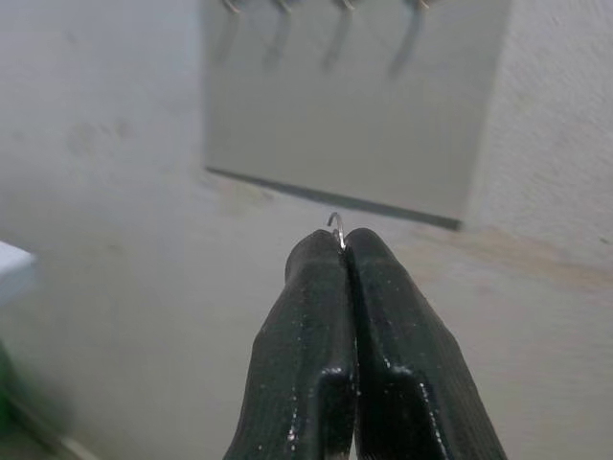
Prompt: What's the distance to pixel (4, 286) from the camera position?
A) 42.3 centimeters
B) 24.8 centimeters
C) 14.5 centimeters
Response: A)

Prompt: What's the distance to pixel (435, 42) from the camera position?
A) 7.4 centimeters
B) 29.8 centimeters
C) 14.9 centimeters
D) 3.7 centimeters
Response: B)

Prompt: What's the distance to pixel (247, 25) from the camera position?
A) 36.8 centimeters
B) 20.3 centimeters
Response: A)

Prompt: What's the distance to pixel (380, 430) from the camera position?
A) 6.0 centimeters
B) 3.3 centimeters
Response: A)

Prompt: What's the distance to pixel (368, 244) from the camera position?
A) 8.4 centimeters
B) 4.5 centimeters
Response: A)

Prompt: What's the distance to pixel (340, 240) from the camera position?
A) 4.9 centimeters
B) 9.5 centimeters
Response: B)

